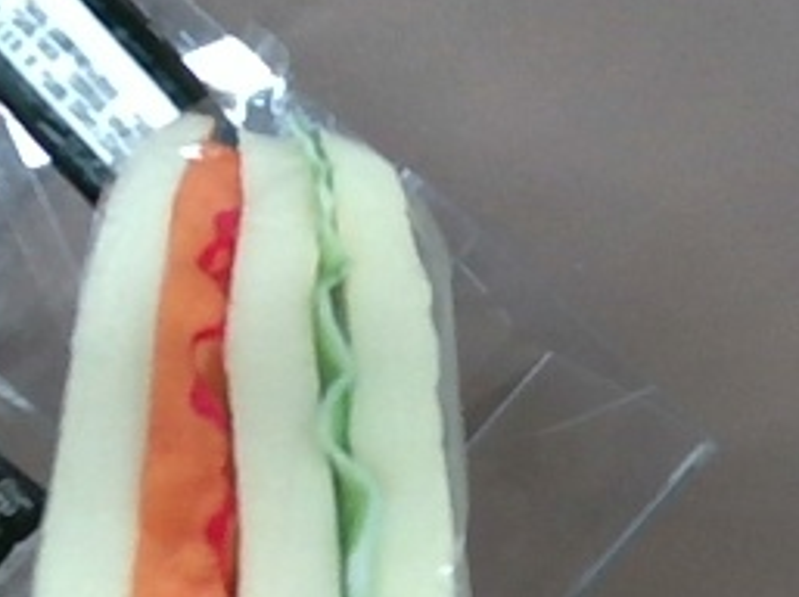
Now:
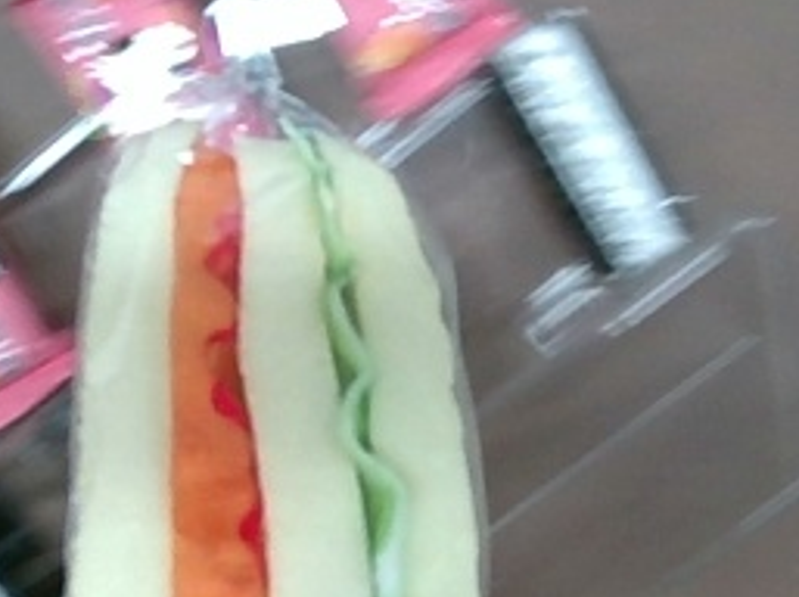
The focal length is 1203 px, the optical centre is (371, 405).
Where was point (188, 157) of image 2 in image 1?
moved
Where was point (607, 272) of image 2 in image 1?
hidden
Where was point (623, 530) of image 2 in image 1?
out of view
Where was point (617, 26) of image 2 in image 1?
out of view
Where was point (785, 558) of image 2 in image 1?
out of view
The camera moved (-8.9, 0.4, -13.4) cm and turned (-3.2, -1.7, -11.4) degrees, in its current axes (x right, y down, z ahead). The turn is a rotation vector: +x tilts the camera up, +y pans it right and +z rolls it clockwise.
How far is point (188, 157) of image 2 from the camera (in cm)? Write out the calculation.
In image 1: it moved, so can't triangulate
Depth by eye ≈ 19.2 cm
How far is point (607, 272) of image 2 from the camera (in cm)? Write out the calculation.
In image 1: hidden, so can't triangulate
Depth by eye ≈ 35.2 cm
